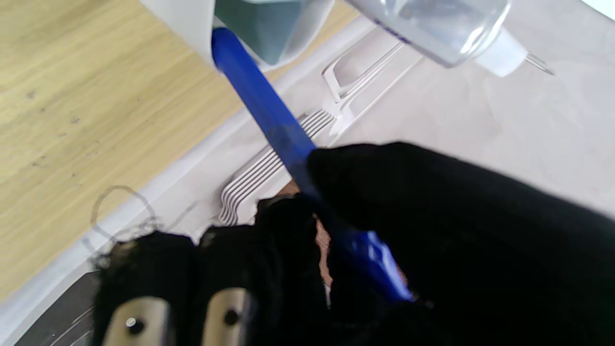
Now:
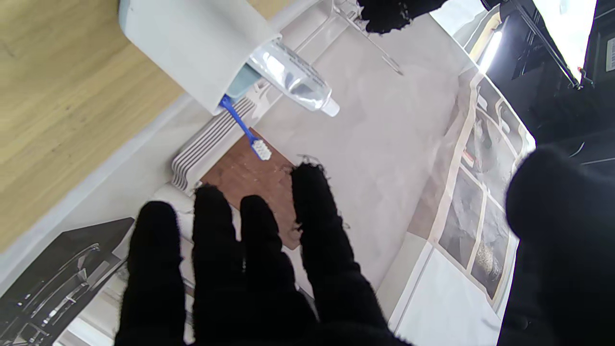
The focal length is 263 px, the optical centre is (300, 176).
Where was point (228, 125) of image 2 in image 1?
hidden
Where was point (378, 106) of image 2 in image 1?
[516, 122]
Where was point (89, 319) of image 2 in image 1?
out of view
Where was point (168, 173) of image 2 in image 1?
[216, 206]
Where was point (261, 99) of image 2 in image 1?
[342, 110]
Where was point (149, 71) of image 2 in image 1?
[176, 58]
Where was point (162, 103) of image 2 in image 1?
[213, 115]
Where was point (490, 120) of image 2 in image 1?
out of view
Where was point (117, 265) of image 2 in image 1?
hidden
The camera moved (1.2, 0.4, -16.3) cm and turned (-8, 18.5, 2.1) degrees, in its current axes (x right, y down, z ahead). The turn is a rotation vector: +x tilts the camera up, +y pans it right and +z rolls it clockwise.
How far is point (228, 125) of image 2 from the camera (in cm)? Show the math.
Match in image 1: hidden, so can't triangulate
Estimated depth ≈ 53.2 cm
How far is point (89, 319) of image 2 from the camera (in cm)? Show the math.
Match in image 1: out of view, so can't triangulate
Estimated depth ≈ 43.3 cm
